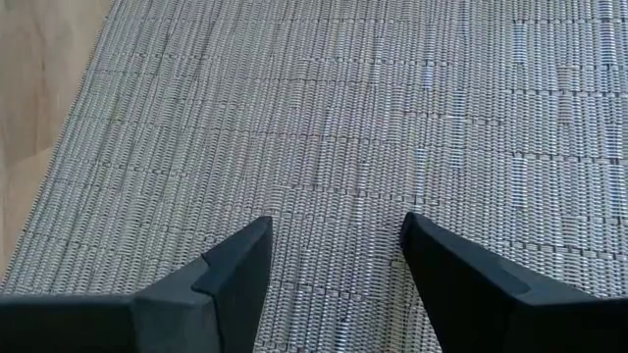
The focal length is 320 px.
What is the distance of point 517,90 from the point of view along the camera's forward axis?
0.389 feet

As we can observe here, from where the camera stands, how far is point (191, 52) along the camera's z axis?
15.1 cm

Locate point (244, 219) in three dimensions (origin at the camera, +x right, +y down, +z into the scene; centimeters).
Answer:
(-2.6, 1.6, 12.2)

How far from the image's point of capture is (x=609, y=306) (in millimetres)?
42

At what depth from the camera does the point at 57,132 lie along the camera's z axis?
0.490ft

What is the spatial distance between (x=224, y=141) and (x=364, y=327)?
89 millimetres

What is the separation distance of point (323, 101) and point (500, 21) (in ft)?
0.261

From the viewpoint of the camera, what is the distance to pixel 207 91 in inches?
5.63

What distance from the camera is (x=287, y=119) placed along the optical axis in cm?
13.2

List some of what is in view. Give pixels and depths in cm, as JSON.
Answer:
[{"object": "grey placemat", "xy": [393, 117], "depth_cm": 12.4}]

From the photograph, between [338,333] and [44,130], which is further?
[44,130]

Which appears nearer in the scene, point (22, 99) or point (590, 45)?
point (590, 45)

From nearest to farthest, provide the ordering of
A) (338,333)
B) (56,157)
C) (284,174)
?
(338,333) → (284,174) → (56,157)

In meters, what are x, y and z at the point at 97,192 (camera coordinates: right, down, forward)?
(-0.094, 0.007, 0.137)

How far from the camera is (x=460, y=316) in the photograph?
0.245 ft

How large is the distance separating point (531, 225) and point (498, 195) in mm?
13

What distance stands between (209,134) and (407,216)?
0.287 feet

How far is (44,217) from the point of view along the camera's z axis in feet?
0.451
